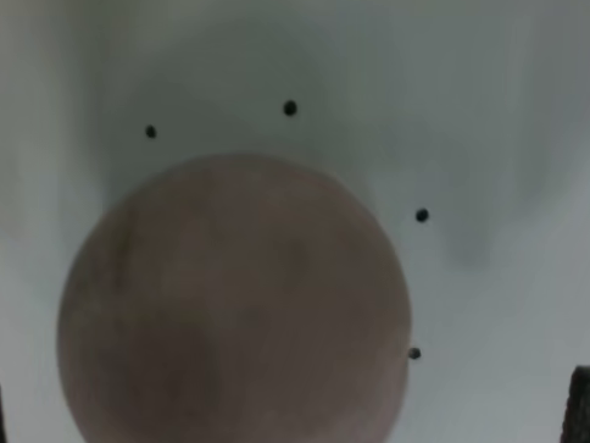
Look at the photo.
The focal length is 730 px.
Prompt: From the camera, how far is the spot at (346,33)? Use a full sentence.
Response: In camera coordinates, the spot at (346,33) has a depth of 16.0 centimetres.

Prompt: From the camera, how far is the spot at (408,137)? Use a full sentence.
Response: In camera coordinates, the spot at (408,137) has a depth of 16.3 centimetres.

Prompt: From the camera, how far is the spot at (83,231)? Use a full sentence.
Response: In camera coordinates, the spot at (83,231) has a depth of 17.1 centimetres.

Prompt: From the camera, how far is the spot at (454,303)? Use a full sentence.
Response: In camera coordinates, the spot at (454,303) has a depth of 16.9 centimetres.

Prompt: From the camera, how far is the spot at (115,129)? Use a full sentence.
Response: In camera coordinates, the spot at (115,129) has a depth of 16.6 centimetres.

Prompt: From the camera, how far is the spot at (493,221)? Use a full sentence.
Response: In camera coordinates, the spot at (493,221) has a depth of 16.5 centimetres.

